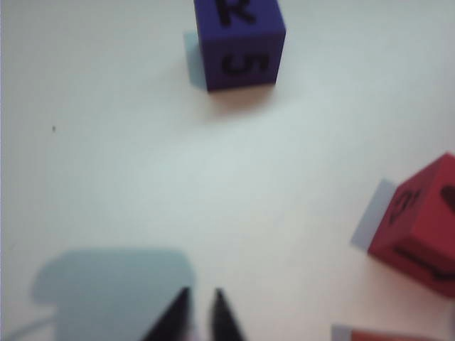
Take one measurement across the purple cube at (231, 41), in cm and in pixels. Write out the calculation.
Actual size ≈ 5.0 cm
Endpoints: (200, 45), (285, 35)
Size in the image = √((285 − 200)² + (45 − 35)²) = 86 px
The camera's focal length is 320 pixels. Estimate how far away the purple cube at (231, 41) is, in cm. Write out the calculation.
Distance from the camera = focal length × actual size ÷ size in the image = 320 × 5.0 ÷ 86 = 18.6 cm
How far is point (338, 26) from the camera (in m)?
0.257
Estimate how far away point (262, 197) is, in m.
0.201
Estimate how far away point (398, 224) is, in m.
0.164
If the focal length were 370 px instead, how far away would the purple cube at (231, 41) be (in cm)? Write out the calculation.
Distance from the camera = focal length × actual size ÷ size in the image = 370 × 5.0 ÷ 86 = 21.5 cm
